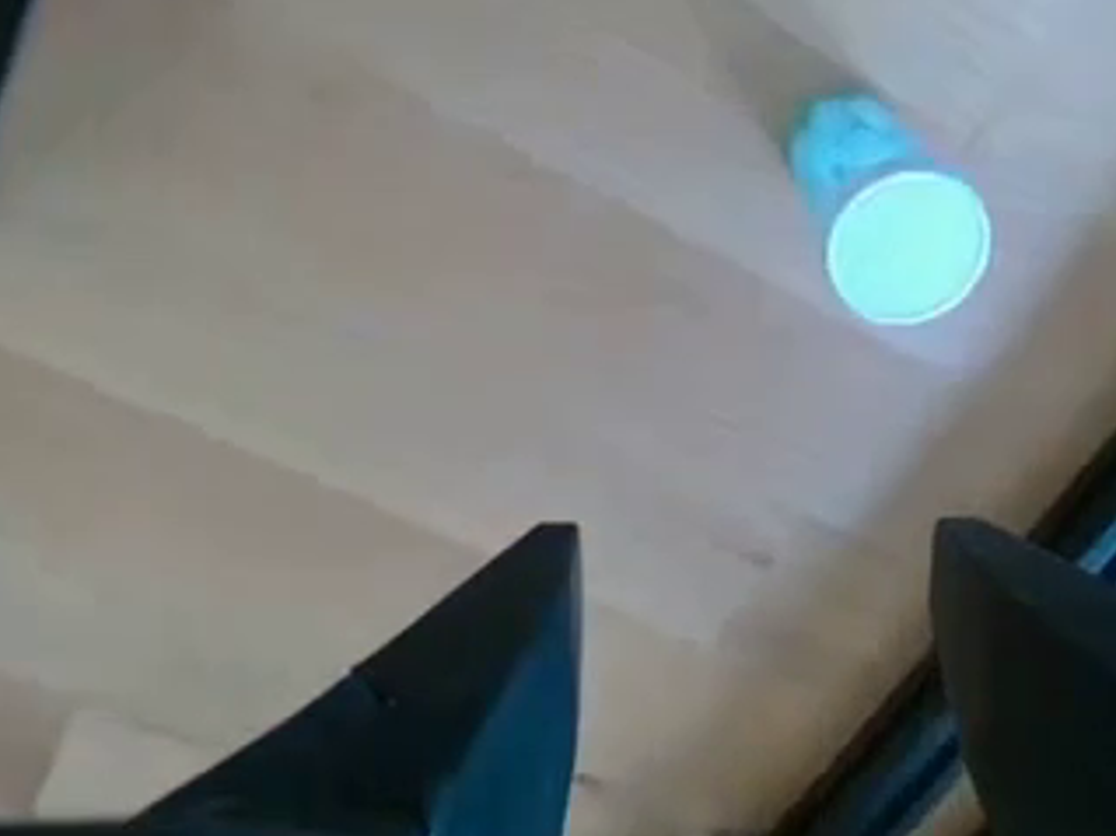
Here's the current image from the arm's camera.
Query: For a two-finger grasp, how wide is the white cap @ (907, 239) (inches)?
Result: 1.0 inches
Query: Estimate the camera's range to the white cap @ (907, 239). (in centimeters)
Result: 17.4 centimeters
